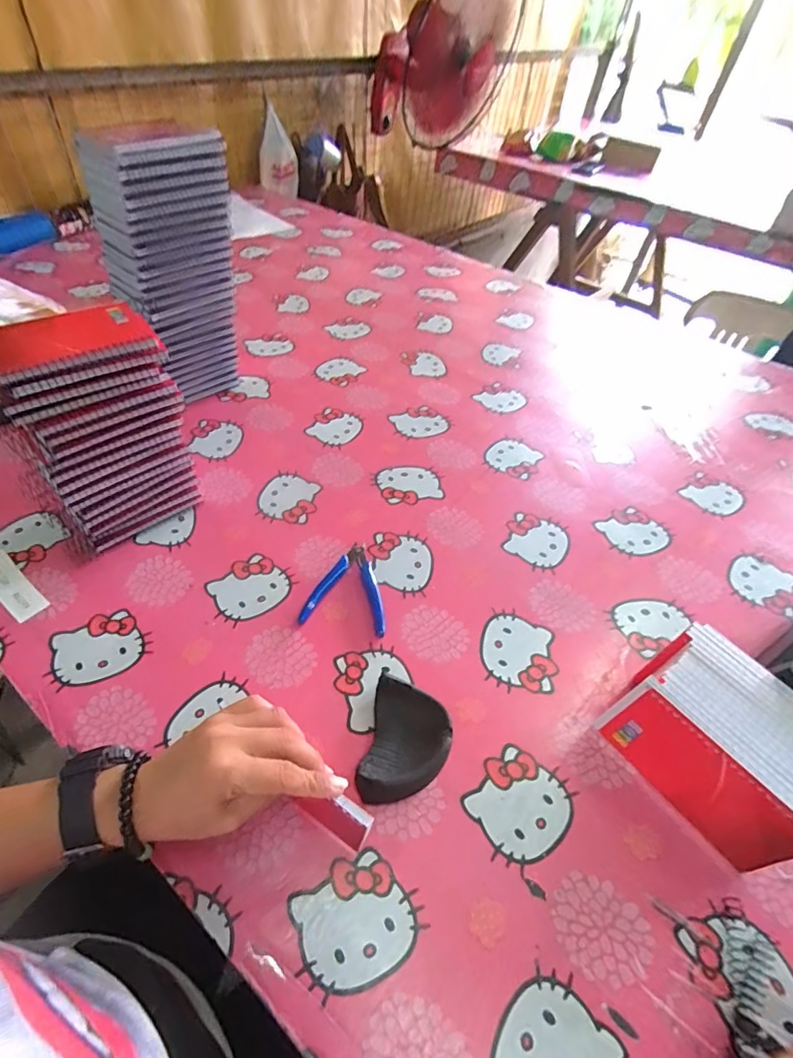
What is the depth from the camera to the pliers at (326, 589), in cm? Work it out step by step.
Edge pixels: (361, 547), (299, 626)
Real size across the view ≈ 10.4 cm
Apparent size = √((361 − 299)² + (626 − 547)²) = 100 px
Focal length ≈ 480 px
Distance = focal length × real size / apparent size = 480 × 10.4 / 100 = 49.9 cm
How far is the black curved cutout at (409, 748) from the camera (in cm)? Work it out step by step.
Edge pixels: (407, 682), (377, 806)
Real size across the view ≈ 10.5 cm
Apparent size = √((407 − 377)² + (806 − 682)²) = 128 px
Distance = focal length × real size / apparent size = 480 × 10.5 / 128 = 39.4 cm
